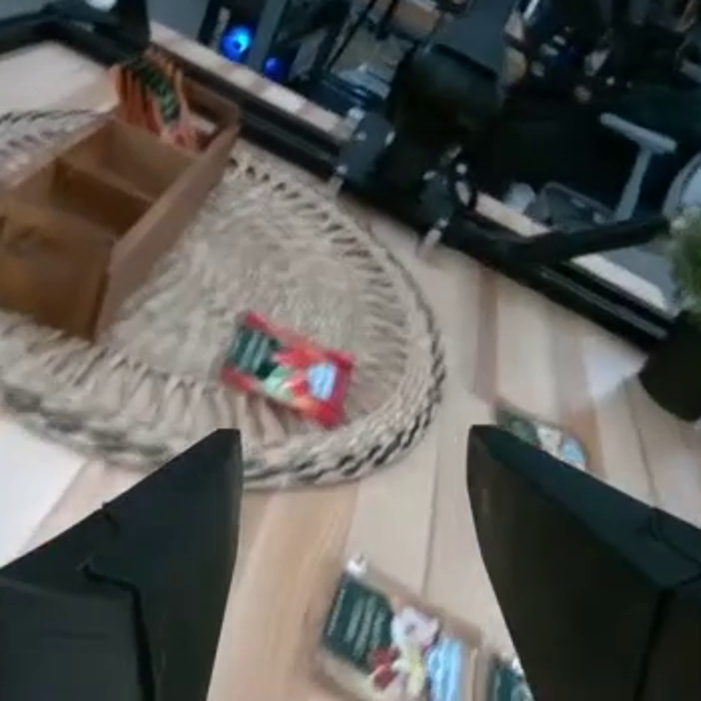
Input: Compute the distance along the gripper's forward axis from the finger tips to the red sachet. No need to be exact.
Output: 27 centimeters
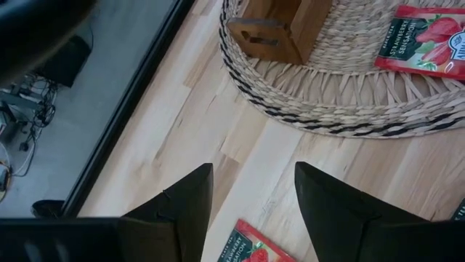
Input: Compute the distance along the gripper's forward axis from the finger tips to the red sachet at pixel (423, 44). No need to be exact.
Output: 13 centimeters
